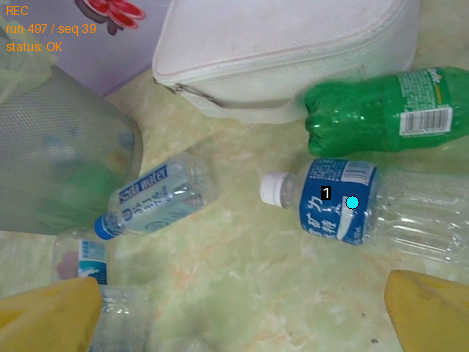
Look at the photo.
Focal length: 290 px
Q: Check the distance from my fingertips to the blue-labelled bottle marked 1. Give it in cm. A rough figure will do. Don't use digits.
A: thirteen centimetres
